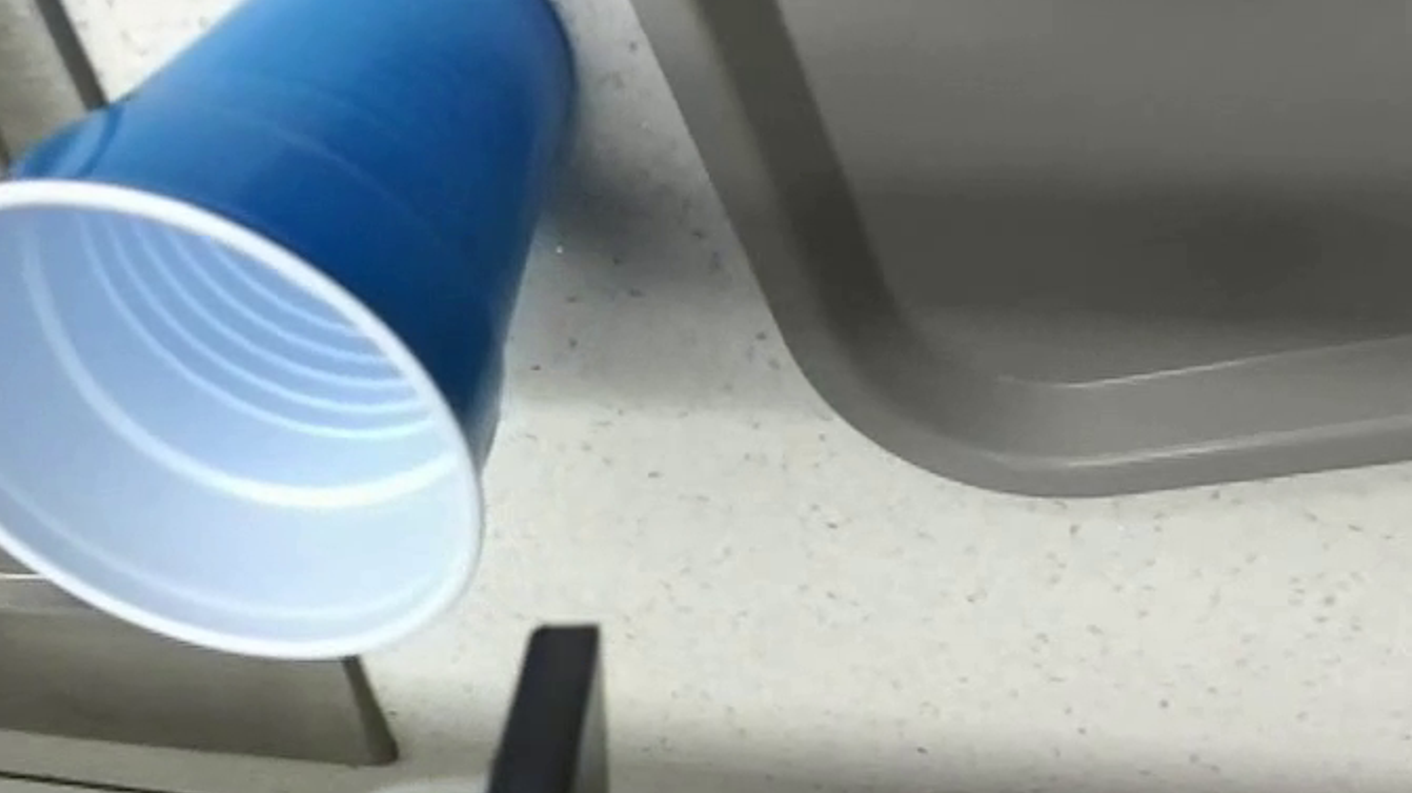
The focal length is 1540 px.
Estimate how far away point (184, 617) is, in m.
0.26
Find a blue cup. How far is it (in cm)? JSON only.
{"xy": [186, 324], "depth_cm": 27.1}
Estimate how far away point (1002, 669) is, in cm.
41.3
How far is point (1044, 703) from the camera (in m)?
0.42
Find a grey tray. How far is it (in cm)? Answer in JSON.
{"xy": [1394, 114], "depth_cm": 27.3}
